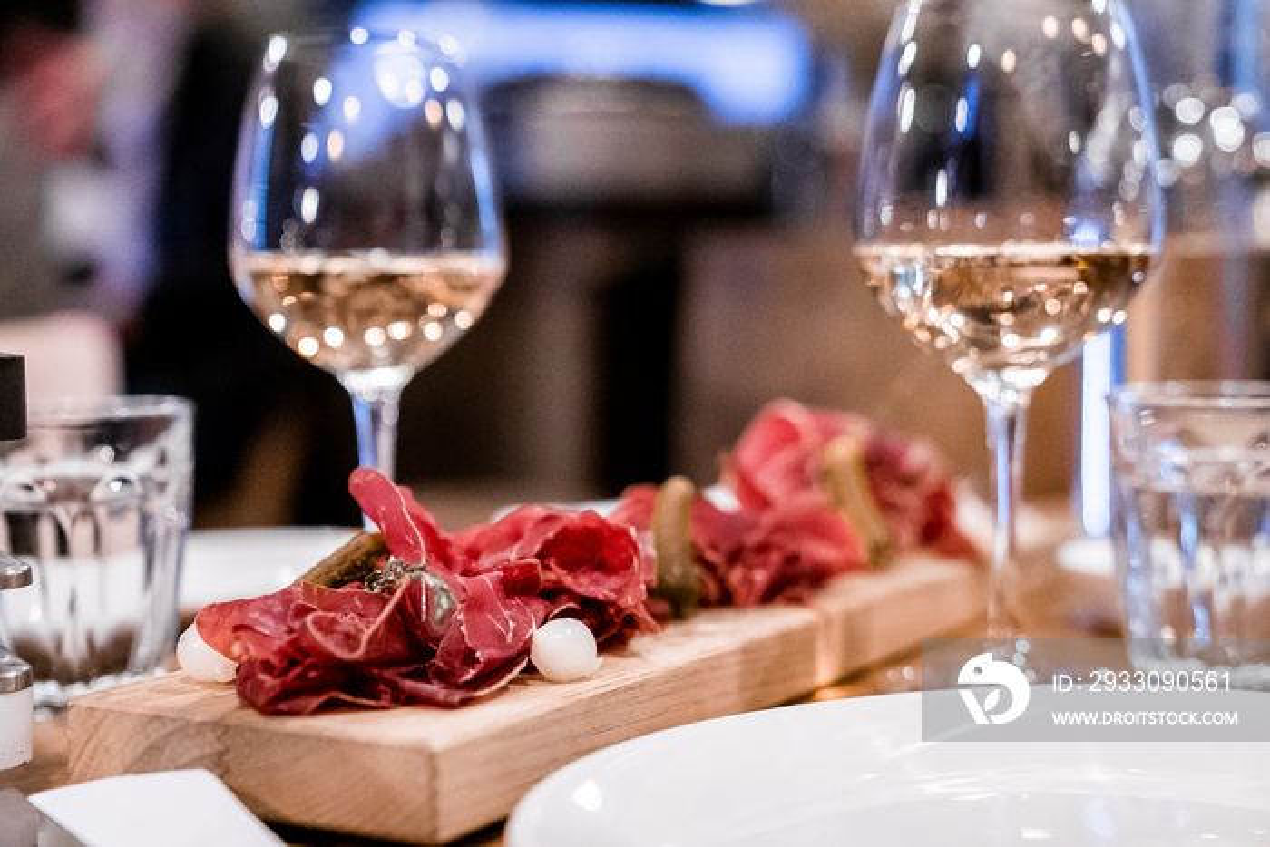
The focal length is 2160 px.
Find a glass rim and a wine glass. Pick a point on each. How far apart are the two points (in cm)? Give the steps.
Glass rim: pixel (361, 38), depth ≈ 67.5 cm
Wine glass: pixel (363, 213), depth ≈ 68.1 cm
Offset in the image plane ≈ 5.4 cm
Depth offset = 68.1 − 67.5 = 0.6 cm
Straight-line distance = √(offset in the image plane² + depth offset²) = √(5.4² + 0.6²) = 5.4 cm
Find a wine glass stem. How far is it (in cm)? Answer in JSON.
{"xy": [1006, 503], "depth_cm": 61.1}
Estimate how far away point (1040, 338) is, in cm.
60.9
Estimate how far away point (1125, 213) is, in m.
0.60
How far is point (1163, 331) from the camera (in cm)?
82.2
